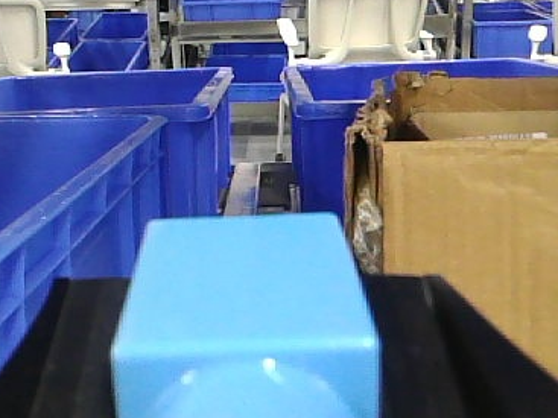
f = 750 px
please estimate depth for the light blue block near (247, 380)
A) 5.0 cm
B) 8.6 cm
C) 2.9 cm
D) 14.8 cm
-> B)
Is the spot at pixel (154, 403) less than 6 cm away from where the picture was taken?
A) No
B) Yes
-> A)
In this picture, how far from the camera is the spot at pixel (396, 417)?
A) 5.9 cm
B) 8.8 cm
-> B)
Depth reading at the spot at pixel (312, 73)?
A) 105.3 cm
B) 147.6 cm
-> A)
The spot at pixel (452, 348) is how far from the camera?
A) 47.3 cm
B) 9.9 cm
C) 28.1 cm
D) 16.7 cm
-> B)
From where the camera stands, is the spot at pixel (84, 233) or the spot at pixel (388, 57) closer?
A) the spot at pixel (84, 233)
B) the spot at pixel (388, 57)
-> A)
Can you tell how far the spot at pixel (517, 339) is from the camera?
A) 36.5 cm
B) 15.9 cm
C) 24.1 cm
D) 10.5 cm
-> A)
